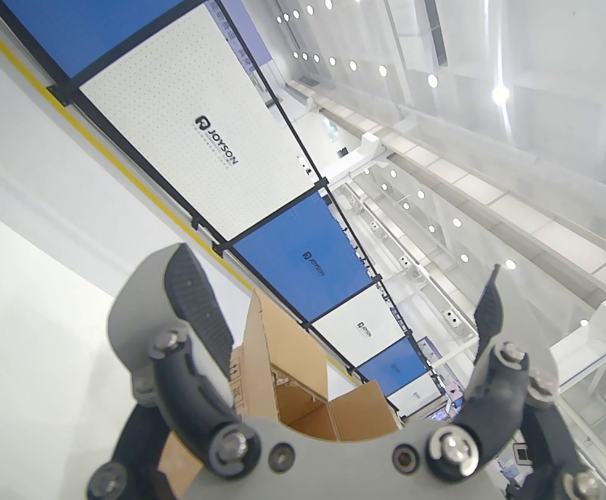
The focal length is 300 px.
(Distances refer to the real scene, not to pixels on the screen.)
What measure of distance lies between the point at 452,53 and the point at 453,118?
1.94m

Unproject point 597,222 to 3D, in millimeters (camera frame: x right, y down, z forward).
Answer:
(7509, -719, 6383)

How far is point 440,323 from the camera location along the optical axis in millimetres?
9408

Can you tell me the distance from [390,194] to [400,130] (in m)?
2.60

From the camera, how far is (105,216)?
5.709 ft

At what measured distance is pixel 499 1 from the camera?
5.93 meters

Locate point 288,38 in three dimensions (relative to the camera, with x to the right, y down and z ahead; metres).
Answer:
(-0.708, -9.565, 13.218)

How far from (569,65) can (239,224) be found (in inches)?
318.30

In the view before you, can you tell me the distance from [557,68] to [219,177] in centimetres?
815.8

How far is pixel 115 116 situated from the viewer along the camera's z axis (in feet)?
7.10

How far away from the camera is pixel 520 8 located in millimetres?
5768

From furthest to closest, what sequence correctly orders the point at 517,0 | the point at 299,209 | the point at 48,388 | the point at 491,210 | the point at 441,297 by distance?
the point at 441,297 > the point at 491,210 > the point at 517,0 > the point at 299,209 > the point at 48,388

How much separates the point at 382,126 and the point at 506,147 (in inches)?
212.72

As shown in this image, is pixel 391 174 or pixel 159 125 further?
pixel 391 174

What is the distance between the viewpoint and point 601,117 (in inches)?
216.66

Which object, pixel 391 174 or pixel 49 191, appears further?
pixel 391 174

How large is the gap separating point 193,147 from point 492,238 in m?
9.14

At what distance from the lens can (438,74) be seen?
8.65 m

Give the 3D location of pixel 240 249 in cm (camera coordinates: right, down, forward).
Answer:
(-58.6, -0.7, 289.1)

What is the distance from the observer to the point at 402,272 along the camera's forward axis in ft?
34.98

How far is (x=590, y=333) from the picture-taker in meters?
5.60

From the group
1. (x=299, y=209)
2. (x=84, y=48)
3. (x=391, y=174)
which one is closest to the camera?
(x=84, y=48)

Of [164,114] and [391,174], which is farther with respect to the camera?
[391,174]
